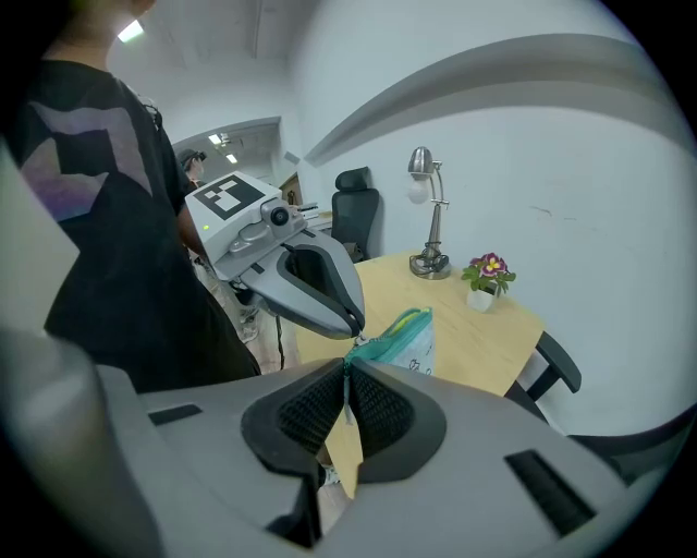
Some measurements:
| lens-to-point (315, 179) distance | 203.3 cm. |
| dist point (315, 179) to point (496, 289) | 234.0 cm. |
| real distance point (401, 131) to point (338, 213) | 80.4 cm. |
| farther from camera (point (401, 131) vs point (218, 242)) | Point (401, 131). |
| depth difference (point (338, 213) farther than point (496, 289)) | 104.5 cm. |
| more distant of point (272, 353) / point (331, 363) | Point (272, 353). |
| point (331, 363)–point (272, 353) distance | 129.1 cm. |
